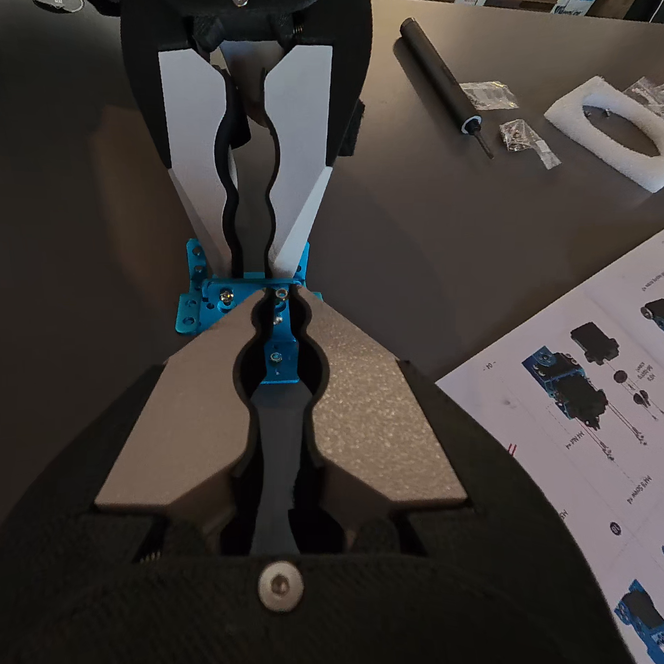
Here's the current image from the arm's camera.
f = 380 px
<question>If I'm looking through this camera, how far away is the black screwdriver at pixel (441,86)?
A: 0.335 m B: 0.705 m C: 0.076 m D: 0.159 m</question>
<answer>A</answer>
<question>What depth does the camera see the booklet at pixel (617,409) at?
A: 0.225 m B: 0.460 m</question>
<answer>A</answer>
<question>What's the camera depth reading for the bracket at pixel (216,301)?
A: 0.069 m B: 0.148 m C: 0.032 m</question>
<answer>B</answer>
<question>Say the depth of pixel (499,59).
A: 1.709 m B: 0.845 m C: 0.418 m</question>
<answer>C</answer>
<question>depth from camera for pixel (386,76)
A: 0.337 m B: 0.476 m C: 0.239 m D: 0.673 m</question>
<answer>A</answer>
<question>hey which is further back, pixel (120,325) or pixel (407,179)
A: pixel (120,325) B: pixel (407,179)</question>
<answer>B</answer>
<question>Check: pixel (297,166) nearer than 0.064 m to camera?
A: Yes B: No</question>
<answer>B</answer>
